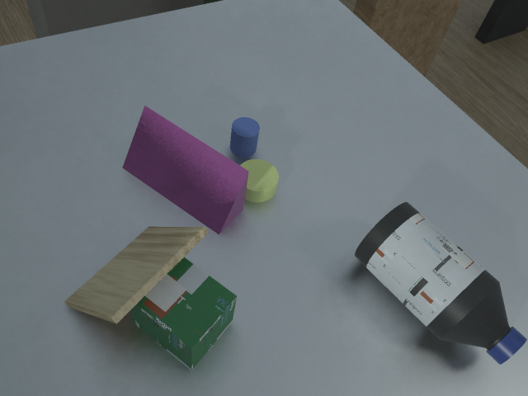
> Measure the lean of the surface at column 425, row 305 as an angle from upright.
14 deg.
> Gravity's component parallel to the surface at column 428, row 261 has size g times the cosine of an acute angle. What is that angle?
63 deg.
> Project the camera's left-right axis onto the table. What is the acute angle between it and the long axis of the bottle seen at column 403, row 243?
50 deg.
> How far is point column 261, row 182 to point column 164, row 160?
99 mm.
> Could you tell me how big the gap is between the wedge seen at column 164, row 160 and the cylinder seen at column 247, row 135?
53 mm.
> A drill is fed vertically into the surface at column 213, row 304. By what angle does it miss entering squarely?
0 deg.
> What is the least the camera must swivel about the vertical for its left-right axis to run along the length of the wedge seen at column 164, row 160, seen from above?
35 deg.
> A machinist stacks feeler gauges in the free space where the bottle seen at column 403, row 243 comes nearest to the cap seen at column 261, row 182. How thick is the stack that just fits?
105 mm.
